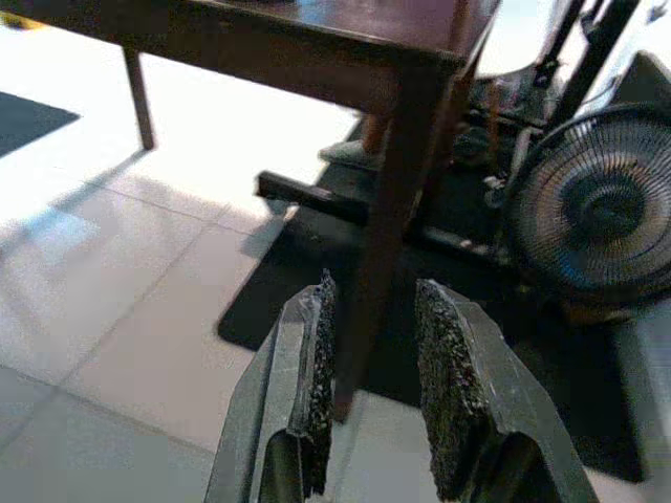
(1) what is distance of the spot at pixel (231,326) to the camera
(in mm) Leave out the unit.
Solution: 929
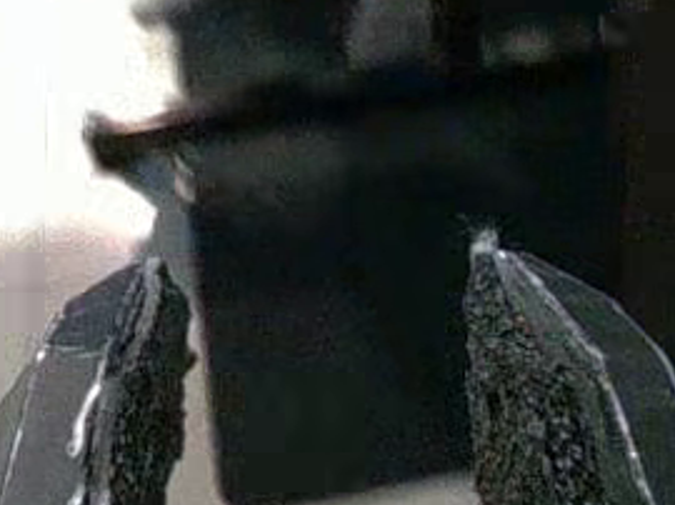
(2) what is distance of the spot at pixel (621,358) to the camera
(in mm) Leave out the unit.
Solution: 89
